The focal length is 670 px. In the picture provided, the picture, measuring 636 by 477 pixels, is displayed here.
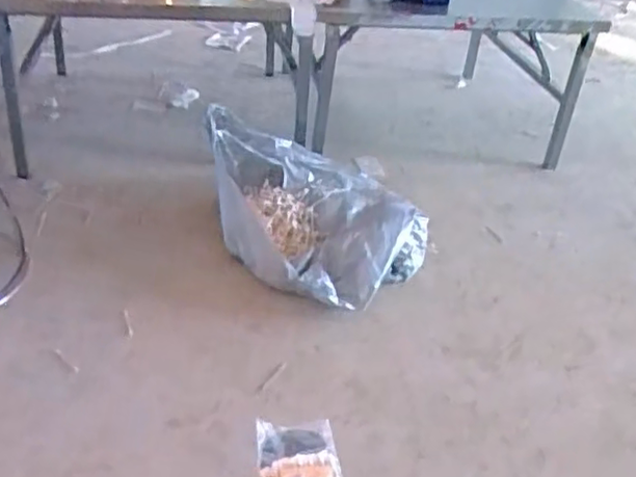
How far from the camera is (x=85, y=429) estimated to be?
46.29 inches

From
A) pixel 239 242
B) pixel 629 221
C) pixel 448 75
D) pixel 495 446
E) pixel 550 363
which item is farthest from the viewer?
pixel 448 75

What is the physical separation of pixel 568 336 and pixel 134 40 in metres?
1.748

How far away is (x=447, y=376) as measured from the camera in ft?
4.372

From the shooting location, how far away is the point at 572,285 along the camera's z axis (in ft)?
5.350

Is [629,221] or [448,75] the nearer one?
[629,221]

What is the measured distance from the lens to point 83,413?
120.6 cm

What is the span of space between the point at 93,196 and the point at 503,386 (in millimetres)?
1126

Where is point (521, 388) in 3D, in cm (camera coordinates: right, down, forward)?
(40.0, 29.4, 133.7)

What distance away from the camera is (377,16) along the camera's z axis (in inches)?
68.14

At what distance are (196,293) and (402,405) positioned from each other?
0.542 m

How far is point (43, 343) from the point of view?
4.275 feet

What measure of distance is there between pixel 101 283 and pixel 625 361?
45.74 inches

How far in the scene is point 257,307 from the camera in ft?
4.856

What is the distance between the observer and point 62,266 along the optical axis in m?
1.576

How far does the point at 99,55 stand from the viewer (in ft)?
7.841

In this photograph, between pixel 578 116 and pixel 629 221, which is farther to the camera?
pixel 578 116

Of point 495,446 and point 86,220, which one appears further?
point 86,220

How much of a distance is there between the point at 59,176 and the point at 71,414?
2.592 ft

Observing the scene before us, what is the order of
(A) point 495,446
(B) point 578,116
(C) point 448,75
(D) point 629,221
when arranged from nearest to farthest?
(A) point 495,446 → (D) point 629,221 → (B) point 578,116 → (C) point 448,75

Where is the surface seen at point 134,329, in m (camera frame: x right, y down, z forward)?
(-0.379, 0.188, 1.383)

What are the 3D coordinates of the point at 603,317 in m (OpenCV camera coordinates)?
(0.645, 0.178, 1.535)

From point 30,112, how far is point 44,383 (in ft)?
3.171
